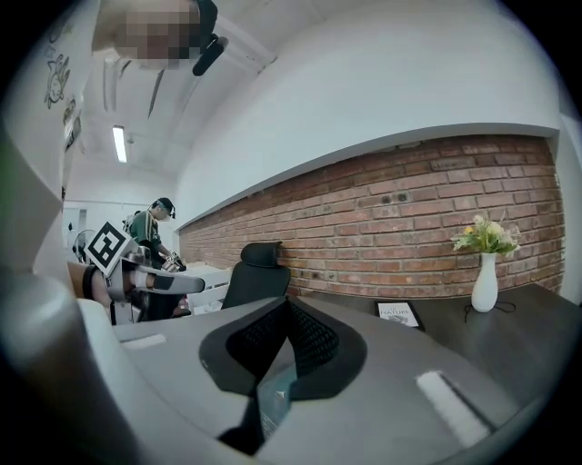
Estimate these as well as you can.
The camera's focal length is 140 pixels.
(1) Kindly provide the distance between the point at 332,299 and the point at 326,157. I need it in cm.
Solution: My estimate is 67.3 centimetres.
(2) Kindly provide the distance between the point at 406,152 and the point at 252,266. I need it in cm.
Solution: My estimate is 104.2 centimetres.
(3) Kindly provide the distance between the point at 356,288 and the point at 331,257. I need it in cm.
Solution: My estimate is 19.6 centimetres.
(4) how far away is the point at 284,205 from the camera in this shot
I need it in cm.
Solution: The point at 284,205 sits about 87.8 centimetres away.
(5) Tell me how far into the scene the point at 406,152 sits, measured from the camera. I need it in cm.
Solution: The camera is 45.4 centimetres from the point at 406,152.
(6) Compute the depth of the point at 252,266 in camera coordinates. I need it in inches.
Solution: Around 33.6 inches.
